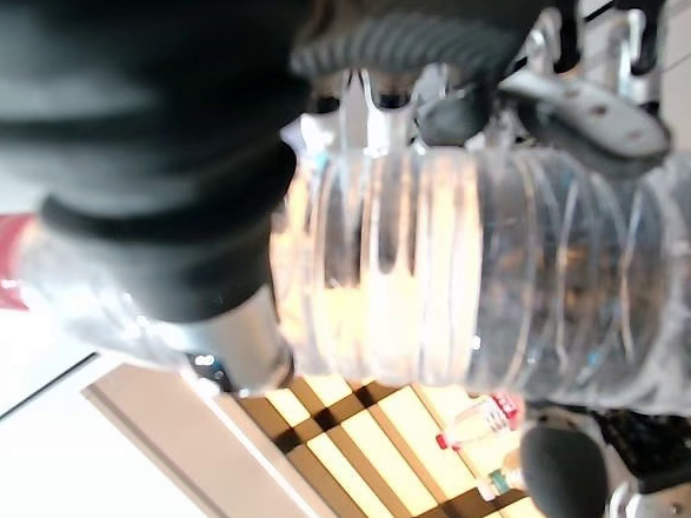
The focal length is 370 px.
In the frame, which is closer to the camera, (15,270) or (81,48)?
(81,48)

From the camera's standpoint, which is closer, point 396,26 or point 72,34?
point 72,34

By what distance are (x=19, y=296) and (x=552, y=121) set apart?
0.174m

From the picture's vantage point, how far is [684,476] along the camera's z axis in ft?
0.682

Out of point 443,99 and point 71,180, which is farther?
point 443,99

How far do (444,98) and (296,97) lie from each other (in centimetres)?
7.7

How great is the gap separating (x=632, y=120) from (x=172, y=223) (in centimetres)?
11.0

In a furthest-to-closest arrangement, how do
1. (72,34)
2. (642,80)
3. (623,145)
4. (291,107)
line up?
(642,80), (623,145), (291,107), (72,34)

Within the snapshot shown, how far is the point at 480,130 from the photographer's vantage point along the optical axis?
0.121 m

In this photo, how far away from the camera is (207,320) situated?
0.266 feet

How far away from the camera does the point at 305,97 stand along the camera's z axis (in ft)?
0.207

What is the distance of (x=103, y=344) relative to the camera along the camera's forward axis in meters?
0.121

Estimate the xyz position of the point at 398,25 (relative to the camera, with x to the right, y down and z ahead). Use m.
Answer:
(0.009, -0.038, 0.063)

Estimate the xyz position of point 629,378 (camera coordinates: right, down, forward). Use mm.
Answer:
(80, 34, 107)

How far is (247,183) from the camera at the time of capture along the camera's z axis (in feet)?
0.208

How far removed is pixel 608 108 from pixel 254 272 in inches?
3.90

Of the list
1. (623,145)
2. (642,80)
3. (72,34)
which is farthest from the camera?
(642,80)

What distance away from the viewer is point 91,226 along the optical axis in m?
0.060

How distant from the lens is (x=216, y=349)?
0.289 ft

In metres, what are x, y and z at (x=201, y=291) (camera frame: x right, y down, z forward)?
(-0.029, 0.007, 0.074)

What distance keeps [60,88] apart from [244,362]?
0.070 m

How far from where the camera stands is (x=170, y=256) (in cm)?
6.5

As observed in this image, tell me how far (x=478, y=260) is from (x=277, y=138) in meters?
0.065
